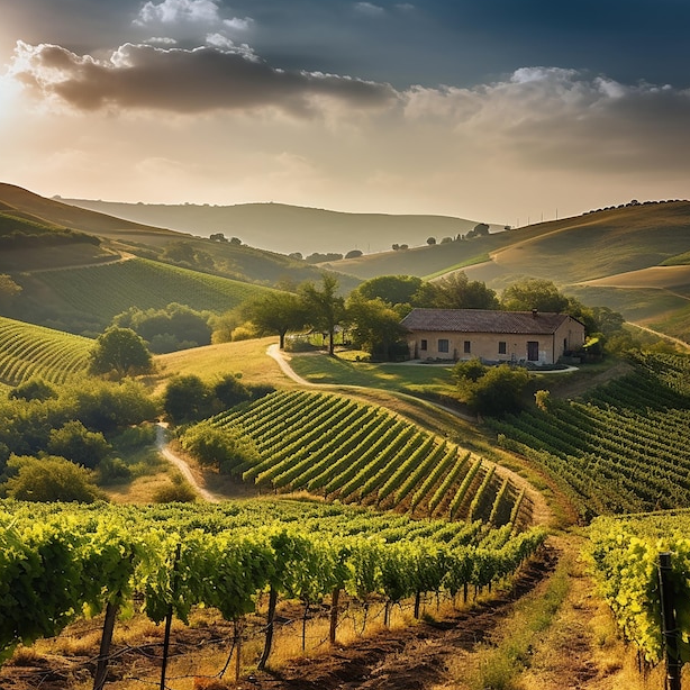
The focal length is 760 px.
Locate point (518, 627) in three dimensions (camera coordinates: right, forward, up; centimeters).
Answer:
(463, 2039, -754)

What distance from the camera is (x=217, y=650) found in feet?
57.6

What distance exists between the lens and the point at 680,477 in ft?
167

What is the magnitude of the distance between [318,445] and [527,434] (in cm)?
1577

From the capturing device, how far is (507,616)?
2317 cm

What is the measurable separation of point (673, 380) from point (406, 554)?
58.4 m

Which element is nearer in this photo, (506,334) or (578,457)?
(578,457)

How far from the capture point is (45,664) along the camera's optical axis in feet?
48.1

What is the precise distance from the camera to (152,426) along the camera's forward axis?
65.6 meters

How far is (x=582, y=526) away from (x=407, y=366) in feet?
96.3

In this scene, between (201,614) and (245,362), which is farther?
(245,362)

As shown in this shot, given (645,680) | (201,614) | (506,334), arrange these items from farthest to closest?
(506,334) → (201,614) → (645,680)

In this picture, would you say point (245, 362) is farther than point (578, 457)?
Yes

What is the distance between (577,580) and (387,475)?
1893 centimetres

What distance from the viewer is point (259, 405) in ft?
208

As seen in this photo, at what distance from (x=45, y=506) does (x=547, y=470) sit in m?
31.6

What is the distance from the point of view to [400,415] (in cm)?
5670

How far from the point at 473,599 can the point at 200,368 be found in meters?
55.0

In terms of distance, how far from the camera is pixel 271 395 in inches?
2554

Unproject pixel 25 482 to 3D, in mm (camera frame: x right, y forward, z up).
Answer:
(-19187, 45826, -8269)

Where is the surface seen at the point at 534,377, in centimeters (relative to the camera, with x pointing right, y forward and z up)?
(1647, 6647, -280)

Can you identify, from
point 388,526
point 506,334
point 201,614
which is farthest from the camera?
point 506,334

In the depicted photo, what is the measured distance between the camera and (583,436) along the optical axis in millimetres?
57848
